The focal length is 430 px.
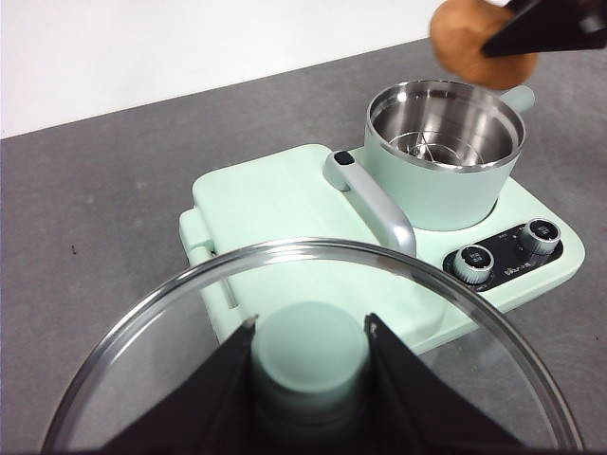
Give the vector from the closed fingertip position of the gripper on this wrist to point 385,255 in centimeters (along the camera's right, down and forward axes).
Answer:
(3.1, -1.8, 6.0)

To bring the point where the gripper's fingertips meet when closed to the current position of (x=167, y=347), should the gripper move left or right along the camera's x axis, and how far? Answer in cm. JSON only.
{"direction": "left", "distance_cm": 5.3}

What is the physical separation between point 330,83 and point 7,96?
1.615 ft

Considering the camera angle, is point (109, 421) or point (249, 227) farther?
point (249, 227)

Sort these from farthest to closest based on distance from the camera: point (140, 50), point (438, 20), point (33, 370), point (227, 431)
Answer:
point (140, 50) > point (33, 370) > point (438, 20) > point (227, 431)

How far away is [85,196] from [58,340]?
20.9 cm

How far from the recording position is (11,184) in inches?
22.67

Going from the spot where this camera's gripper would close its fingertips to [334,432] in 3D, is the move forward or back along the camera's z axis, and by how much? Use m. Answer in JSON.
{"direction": "back", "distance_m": 0.023}

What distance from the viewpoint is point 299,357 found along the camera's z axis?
0.334 feet

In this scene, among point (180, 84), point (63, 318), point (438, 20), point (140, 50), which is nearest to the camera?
point (438, 20)

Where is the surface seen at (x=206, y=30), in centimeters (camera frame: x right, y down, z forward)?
(-16.3, -30.9, 67.7)

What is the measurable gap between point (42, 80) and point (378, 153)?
0.508 metres

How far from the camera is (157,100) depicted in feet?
2.349

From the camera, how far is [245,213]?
1.379 feet

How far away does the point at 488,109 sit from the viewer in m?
0.472

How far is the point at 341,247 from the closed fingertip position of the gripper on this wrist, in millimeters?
69

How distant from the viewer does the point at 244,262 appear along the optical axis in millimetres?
183

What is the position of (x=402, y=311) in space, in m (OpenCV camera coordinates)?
(0.040, 0.036, 0.186)

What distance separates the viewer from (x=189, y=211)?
0.436 m

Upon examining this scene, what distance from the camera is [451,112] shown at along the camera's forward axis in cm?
49.2

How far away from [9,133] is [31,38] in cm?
15.3

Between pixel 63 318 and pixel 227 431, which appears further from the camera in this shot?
pixel 63 318

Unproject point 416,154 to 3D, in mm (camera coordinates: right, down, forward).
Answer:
(126, -87, 510)

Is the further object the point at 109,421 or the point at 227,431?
the point at 109,421

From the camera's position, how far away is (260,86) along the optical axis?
75.0cm

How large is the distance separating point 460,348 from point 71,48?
66.2 centimetres

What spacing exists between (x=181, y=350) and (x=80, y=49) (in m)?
0.611
